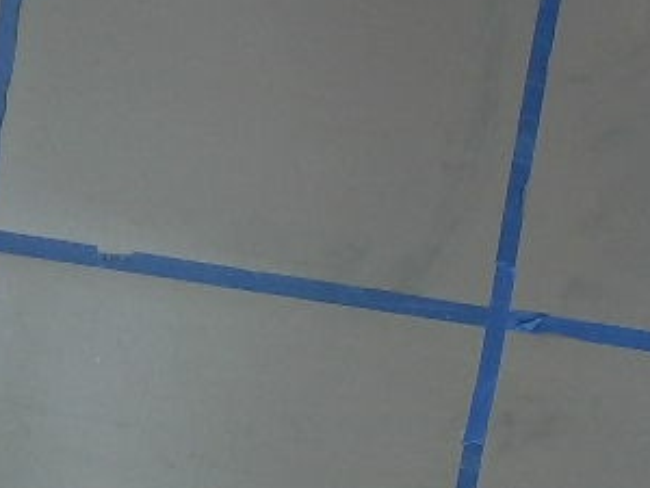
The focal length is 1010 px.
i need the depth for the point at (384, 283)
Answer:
48.1 centimeters.
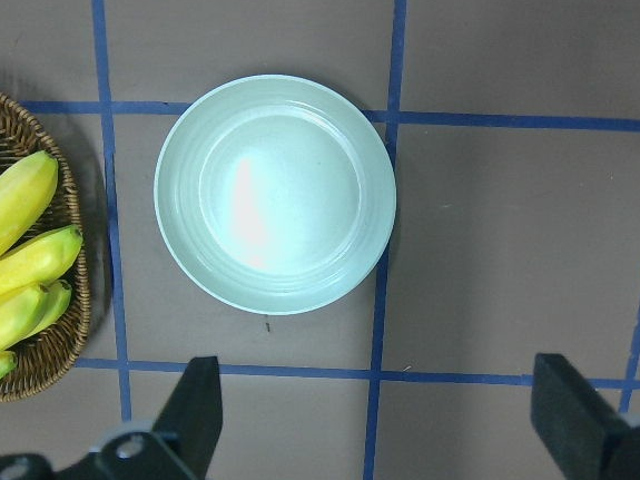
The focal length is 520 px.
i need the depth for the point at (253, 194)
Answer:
44.9 centimeters.
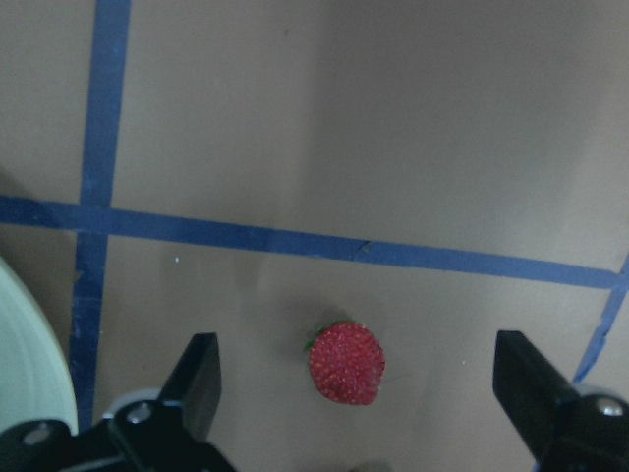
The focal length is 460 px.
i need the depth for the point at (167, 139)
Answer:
15.5 centimeters.
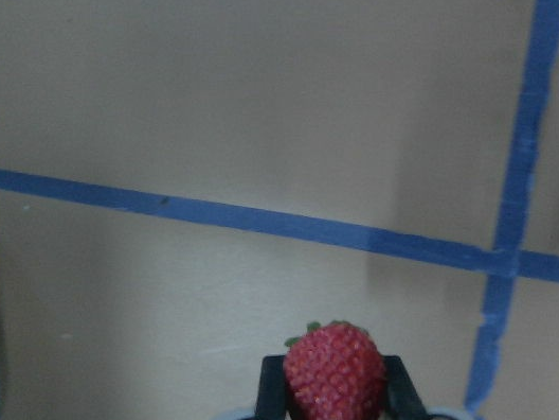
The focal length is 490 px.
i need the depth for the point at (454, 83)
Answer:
17.2 centimeters.
